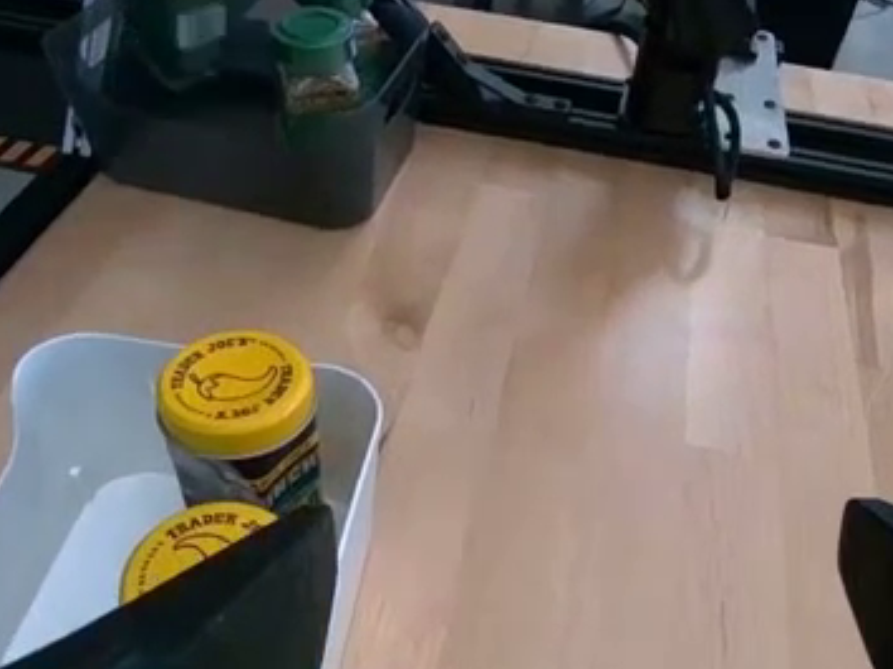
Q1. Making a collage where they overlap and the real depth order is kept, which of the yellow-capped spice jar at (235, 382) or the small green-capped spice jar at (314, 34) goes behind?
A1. the small green-capped spice jar

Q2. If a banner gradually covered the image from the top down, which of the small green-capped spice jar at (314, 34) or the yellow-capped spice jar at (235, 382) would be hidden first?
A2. the small green-capped spice jar

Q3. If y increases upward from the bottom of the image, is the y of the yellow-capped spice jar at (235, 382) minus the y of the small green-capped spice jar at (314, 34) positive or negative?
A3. negative

